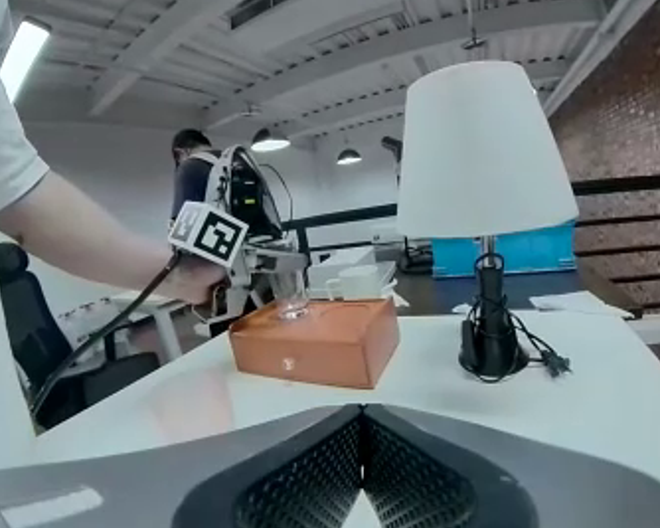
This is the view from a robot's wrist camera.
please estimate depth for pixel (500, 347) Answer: 34.1 centimeters, roughly.
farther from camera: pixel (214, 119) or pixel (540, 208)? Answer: Pixel (214, 119).
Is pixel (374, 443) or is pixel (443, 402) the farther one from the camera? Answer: My answer is pixel (443, 402).
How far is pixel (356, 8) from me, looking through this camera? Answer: It's roughly 204.3 centimeters from the lens.
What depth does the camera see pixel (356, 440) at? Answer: Its depth is about 9.5 centimeters.
